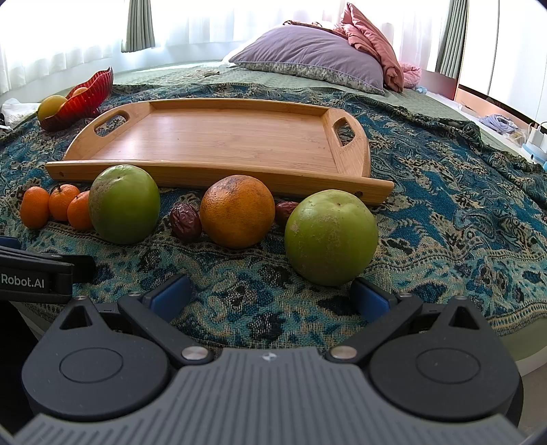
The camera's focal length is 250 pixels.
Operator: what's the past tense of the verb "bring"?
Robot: the past tense of "bring" is "brought".
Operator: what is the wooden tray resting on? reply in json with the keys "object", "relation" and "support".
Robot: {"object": "wooden tray", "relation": "on", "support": "patterned dark blue cloth"}
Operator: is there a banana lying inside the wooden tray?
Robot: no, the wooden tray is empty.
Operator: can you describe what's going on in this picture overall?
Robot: a wooden tray with handles sits on a dark blue patterned cloth, with a row of green and orange round fruits in front of it. a red basket and a purplish pillow are further back near some pale curtains. black gripper parts show along the bottom and left edge.
Operator: Camera distance of the spot at pixel (64, 186)? In mm, please. Number only.
Robot: 178
Operator: Which one's further back, the point at (376, 45) or the green fruit at (330, 237)?
Robot: point at (376, 45)
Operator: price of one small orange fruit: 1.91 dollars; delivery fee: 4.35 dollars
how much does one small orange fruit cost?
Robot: one small orange fruit costs 1.91 dollars.
